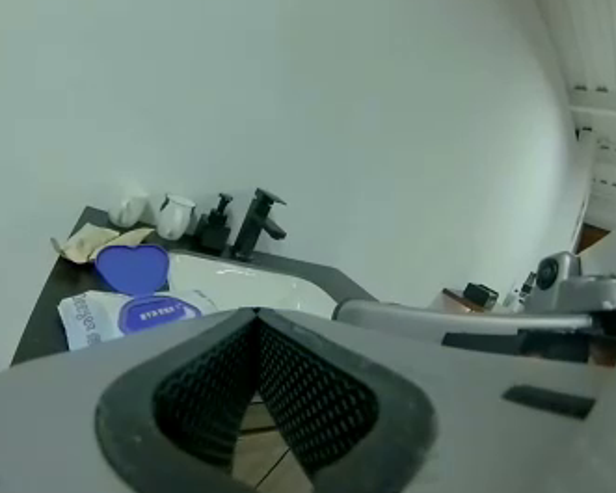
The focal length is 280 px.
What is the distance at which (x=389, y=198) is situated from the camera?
97.6 cm

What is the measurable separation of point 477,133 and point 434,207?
1.314 ft

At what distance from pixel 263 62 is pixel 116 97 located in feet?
1.16

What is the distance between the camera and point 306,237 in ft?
2.82

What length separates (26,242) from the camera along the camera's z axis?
0.46 m

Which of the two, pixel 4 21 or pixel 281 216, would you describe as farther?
pixel 281 216

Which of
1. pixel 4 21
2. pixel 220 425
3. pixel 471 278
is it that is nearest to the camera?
pixel 220 425

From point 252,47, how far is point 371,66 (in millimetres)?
376

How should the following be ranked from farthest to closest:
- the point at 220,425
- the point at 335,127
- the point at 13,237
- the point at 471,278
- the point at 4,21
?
the point at 471,278, the point at 335,127, the point at 13,237, the point at 4,21, the point at 220,425

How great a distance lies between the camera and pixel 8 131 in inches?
13.27

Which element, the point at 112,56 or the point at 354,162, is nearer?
the point at 112,56

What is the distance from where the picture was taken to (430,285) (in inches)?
55.21

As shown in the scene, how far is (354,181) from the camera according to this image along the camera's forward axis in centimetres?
86.3

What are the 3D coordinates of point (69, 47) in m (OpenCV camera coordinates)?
(-0.467, -0.378, 0.335)

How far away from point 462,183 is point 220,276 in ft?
3.64

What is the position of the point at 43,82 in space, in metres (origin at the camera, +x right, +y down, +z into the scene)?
(-0.522, -0.303, 0.338)

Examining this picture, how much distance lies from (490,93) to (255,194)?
46.89 inches

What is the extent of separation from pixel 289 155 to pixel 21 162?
64.6 cm

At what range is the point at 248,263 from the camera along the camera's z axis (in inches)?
27.35

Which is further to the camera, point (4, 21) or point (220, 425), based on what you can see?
point (4, 21)

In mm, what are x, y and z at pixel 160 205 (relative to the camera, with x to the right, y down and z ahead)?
(-341, -85, 593)

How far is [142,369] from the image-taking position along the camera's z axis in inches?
2.48

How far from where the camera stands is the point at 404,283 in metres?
1.26
